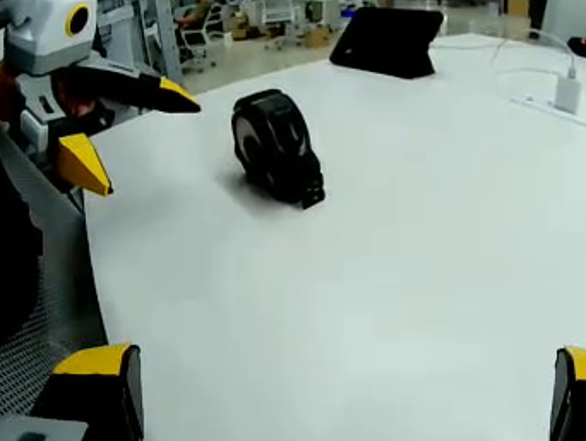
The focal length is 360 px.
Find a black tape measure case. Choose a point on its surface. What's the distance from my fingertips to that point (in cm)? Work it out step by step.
Where the fingertips would meet: at (359, 337), depth ≈ 12.5 cm
Black tape measure case: at (273, 151), depth ≈ 29.2 cm
Ahead = object depth - fingertip depth = 29.2 - 12.5 = 16.7 cm
Right of the fingertips ≈ -6.5 cm
Down from the fingertips ≈ -7.8 cm
Distance = sqrt(ahead^2 + right^2 + down^2) = sqrt(16.7^2 + (-6.5)^2 + (-7.8)^2) = 19.5 cm
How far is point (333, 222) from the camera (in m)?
0.286
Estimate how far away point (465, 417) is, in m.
0.141
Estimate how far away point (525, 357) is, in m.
0.166
